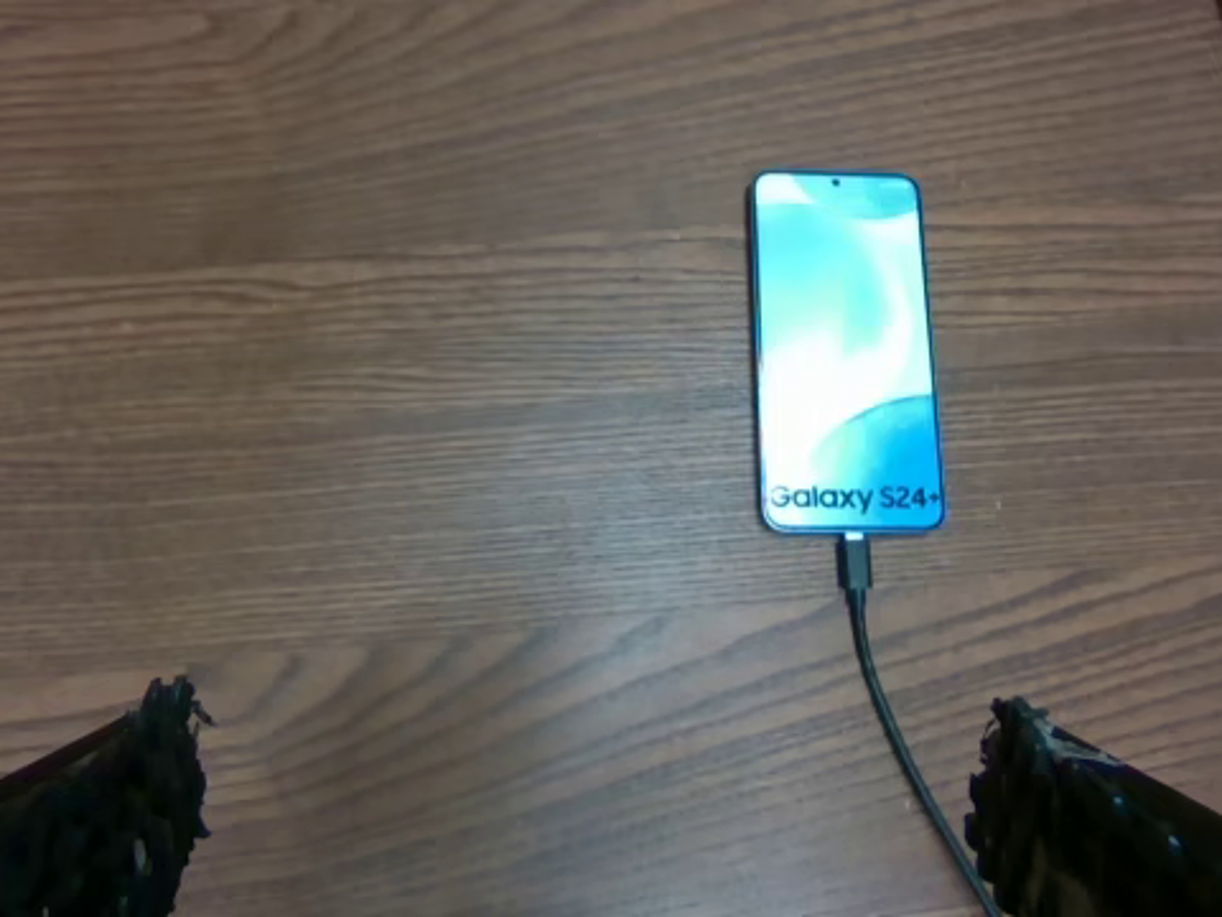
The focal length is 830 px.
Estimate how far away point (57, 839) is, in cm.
7.2
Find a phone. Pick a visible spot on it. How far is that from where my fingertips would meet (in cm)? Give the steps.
Where the fingertips would meet: pixel (591, 752), depth ≈ 9.5 cm
Phone: pixel (849, 447), depth ≈ 33.9 cm
Ahead = object depth - fingertip depth = 33.9 - 9.5 = 24.4 cm
Right of the fingertips ≈ 10.3 cm
Down from the fingertips ≈ -3.9 cm
Straight-line distance = √(ahead² + right² + down²) = √(24.4² + 10.3² + (-3.9)²) = 26.8 cm
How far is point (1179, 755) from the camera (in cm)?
33.0
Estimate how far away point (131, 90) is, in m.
0.361
